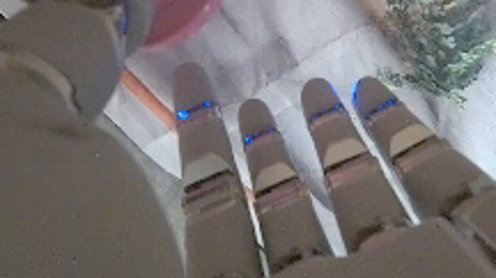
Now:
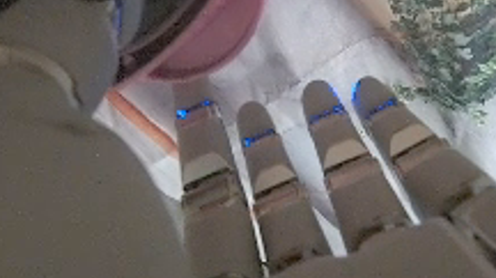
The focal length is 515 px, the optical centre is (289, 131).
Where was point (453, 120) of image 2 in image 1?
[436, 105]
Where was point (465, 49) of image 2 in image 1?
[449, 38]
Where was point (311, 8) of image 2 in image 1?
out of view
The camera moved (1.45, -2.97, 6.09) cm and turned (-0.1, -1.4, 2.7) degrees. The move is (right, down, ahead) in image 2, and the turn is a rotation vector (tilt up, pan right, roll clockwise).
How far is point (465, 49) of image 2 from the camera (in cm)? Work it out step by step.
Match in image 1: (449, 38)
Lens distortion: small, but non-square pixels can throw off triangulation
Depth by eye: about 50.8 cm
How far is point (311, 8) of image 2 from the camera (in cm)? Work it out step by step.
Match in image 1: out of view, so can't triangulate
Depth by eye: about 58.5 cm
